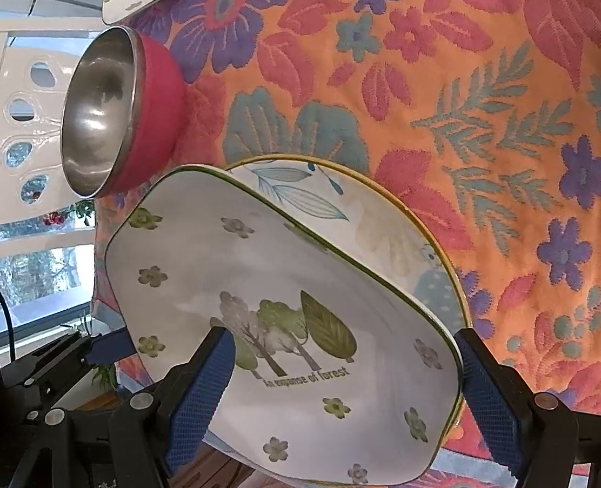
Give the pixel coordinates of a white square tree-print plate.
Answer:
(279, 326)

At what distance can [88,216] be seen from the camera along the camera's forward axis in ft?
4.462

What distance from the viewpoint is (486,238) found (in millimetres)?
136

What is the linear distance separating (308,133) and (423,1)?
9.7 centimetres

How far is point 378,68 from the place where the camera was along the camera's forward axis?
0.146 meters

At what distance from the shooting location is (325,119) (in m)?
0.163

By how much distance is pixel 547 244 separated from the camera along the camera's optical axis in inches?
4.73

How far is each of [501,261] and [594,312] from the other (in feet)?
0.196

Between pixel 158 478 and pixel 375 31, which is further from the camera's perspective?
pixel 375 31

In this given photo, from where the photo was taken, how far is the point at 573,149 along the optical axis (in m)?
0.107

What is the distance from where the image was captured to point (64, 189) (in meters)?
0.412

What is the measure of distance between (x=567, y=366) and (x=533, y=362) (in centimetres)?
2.1

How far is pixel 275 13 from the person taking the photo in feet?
0.544

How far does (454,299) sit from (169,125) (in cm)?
19.1

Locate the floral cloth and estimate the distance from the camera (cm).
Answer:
(469,51), 12.2 cm

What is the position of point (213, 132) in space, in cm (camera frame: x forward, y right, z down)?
(19.8, -5.7, -7.1)

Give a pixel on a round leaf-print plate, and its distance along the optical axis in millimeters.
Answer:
[377,230], 142 millimeters

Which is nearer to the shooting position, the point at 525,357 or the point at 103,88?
the point at 525,357

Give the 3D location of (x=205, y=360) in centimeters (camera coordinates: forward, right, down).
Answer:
(8.9, -2.8, 3.4)

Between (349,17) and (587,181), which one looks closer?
(587,181)
